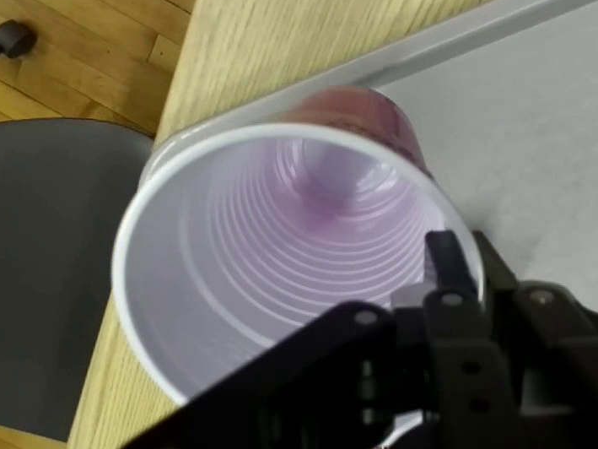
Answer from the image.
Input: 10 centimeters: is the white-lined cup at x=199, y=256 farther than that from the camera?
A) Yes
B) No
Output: A)
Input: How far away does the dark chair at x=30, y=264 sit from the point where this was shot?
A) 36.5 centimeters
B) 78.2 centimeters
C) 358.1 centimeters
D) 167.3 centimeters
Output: B)
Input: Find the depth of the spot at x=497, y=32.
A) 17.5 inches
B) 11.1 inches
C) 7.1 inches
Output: B)
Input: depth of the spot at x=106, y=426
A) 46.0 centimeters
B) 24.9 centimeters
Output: A)
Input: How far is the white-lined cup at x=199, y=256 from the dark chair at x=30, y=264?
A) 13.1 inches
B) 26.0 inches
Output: B)
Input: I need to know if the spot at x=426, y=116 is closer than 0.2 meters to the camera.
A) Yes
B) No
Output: B)
